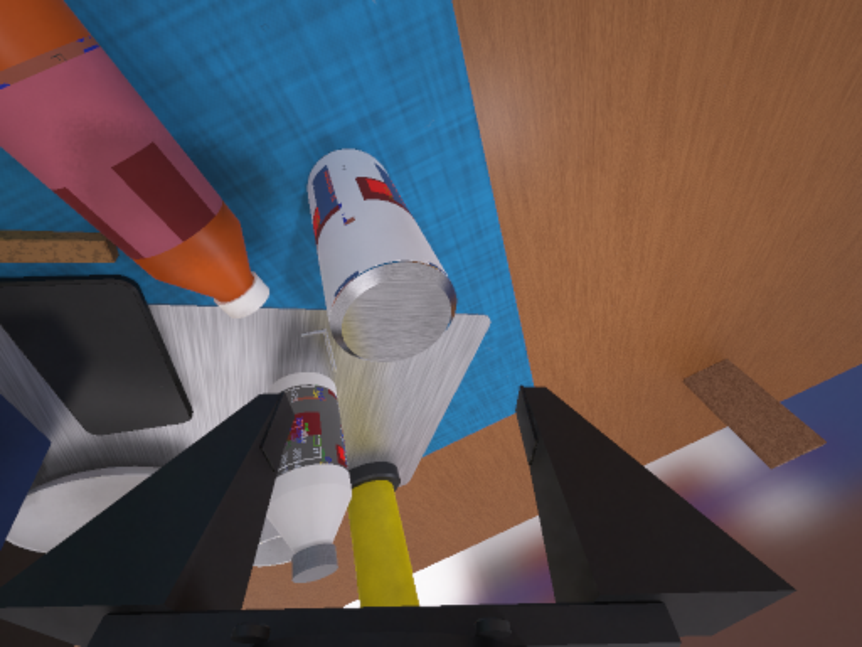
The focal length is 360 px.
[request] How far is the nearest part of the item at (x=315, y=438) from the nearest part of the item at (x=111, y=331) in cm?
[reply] 6.1 cm
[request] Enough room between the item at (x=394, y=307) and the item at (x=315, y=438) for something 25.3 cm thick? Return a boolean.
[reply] false
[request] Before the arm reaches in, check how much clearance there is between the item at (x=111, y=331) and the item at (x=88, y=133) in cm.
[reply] 3.6 cm
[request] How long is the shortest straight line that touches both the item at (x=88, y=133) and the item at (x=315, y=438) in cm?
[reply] 10.5 cm
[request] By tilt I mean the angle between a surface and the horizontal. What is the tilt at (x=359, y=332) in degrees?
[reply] 0 deg
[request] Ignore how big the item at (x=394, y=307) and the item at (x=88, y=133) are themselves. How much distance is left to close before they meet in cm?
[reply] 4.0 cm
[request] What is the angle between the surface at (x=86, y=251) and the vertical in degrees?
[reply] 89 deg
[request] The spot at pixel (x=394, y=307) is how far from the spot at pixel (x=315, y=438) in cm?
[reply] 19.5 cm
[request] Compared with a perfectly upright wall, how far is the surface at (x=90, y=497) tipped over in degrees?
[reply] 90 deg
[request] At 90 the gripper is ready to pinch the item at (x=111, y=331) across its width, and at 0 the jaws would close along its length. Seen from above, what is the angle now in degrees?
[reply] 78 deg
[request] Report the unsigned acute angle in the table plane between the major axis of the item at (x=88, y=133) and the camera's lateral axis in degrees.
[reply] 73 deg
